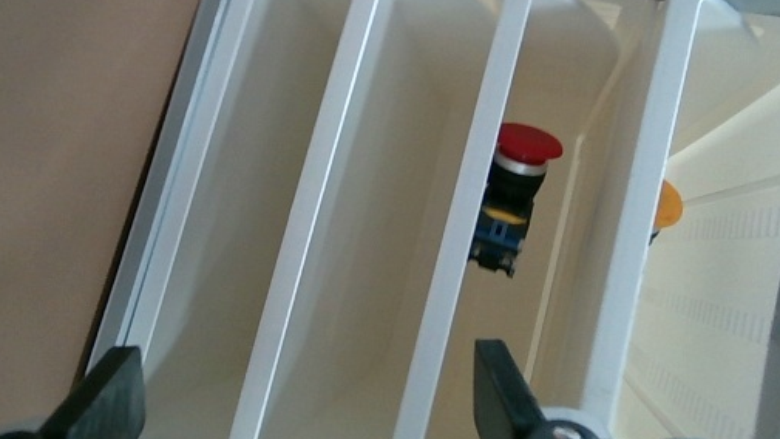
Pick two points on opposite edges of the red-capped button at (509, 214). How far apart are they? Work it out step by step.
True span ≈ 7.9 cm
Opposite edges: (493, 272), (534, 127)
Span in the image = sqrt((534 - 493)^2 + (272 - 127)^2) = 151 px
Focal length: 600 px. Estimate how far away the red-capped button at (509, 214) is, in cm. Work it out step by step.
Distance from the camera = focal length * true span / span in the image = 600 * 7.9 / 151 = 31.4 cm
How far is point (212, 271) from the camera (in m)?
0.310
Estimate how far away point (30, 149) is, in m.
0.221
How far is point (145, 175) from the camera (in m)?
0.292
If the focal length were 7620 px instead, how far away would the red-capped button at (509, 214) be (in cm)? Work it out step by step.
Distance from the camera = focal length * true span / span in the image = 7620 * 7.9 / 151 = 398.7 cm
